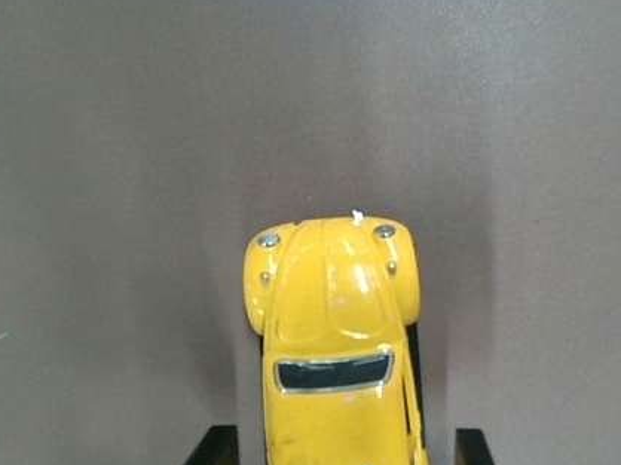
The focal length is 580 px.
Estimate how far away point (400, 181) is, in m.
0.172
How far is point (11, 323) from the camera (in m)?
0.170
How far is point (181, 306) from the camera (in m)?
0.172
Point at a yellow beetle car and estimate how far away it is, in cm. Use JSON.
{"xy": [342, 391], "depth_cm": 13.7}
